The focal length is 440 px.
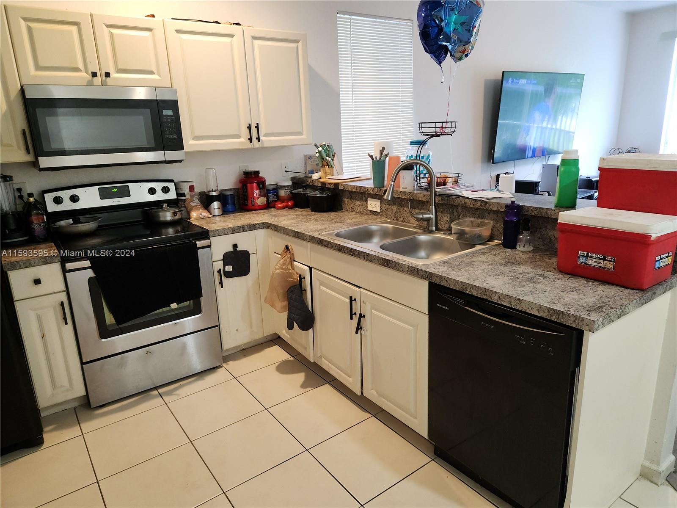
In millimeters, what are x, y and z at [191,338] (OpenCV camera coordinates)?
(-885, 506, 2615)

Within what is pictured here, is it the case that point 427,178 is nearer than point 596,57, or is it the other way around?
point 427,178

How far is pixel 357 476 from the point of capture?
1.87 metres

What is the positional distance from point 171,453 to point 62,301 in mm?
939

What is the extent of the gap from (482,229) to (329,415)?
3.99 ft

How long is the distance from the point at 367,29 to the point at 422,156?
1.85 metres

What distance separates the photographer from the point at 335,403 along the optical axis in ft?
7.77

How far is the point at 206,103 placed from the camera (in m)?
2.70

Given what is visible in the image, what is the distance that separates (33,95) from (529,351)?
2499mm

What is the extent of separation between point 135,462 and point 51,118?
175cm

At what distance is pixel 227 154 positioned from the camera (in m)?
3.15

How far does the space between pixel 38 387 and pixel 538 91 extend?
533cm

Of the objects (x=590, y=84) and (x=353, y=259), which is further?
(x=590, y=84)

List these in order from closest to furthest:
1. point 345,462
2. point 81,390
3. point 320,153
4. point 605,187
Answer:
point 605,187, point 345,462, point 81,390, point 320,153

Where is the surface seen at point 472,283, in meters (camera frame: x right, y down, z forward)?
(0.48, 0.11, 1.54)

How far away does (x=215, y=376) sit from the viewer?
2688 millimetres

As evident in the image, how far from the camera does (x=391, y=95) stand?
3979 millimetres

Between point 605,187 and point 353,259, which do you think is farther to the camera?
point 353,259

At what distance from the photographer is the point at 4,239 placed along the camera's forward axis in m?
2.29

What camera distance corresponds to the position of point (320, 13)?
11.1ft

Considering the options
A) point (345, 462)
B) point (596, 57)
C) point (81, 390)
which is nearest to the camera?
point (345, 462)

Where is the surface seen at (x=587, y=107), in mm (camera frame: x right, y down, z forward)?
(3279, -1934, 5750)

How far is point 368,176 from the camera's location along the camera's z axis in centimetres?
335
